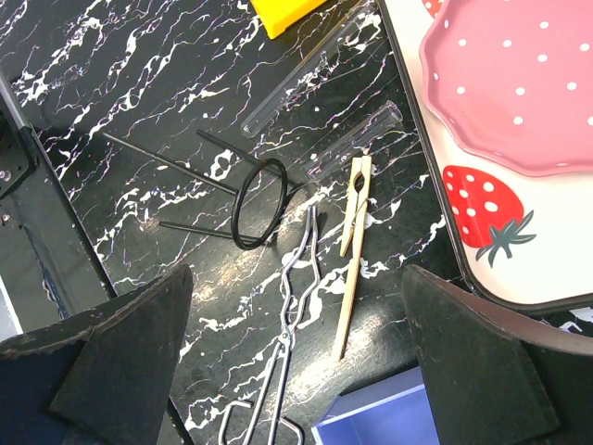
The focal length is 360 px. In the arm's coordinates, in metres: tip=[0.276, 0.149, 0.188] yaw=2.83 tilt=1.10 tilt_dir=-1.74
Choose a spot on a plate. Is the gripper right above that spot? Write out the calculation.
Plate: at (507, 64)
Where the gripper would land: (353, 288)
Error right in the picture ≈ 0.136 m
Error up in the picture ≈ 0.179 m
Picture right, in the arm's axes = (cos(yaw), sin(yaw)) = (cos(2.83), sin(2.83)) = (-0.952, 0.307)
Picture up, in the arm's axes = (-sin(yaw), cos(yaw)) = (-0.307, -0.952)
Move = error right · picture right + error up · picture up = 0.136 · (-0.952, 0.307) + 0.179 · (-0.307, -0.952) = (-0.184, -0.129) m
New position = tip + move = (0.276, 0.149) + (-0.184, -0.129) = (0.092, 0.020) m
Distance to move = √((-0.184)² + (-0.129)²) = 0.225 m
Lined up (within 0.02 m)? 0.225 ≥ 0.02, so no
